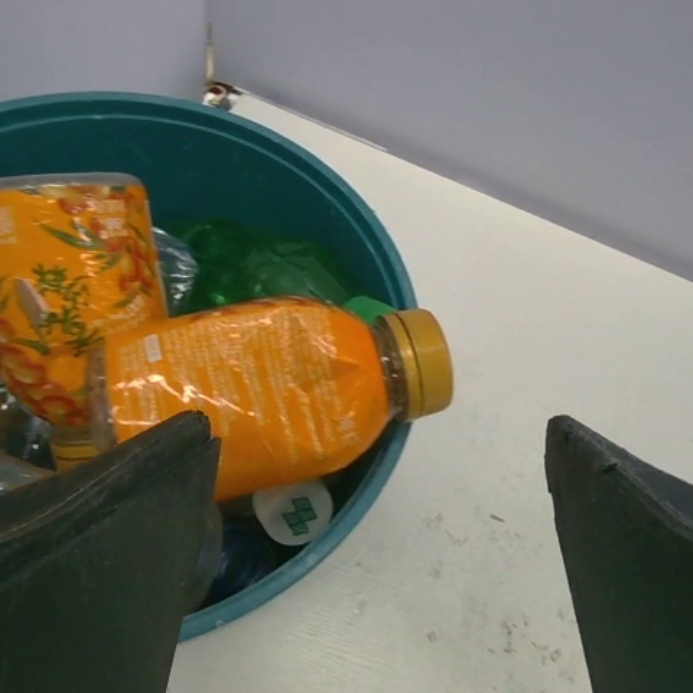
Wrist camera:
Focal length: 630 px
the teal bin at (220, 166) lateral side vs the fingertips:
left
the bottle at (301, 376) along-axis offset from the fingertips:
4.2cm
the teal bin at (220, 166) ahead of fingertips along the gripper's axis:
18.6cm
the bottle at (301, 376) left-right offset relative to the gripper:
2.7cm left
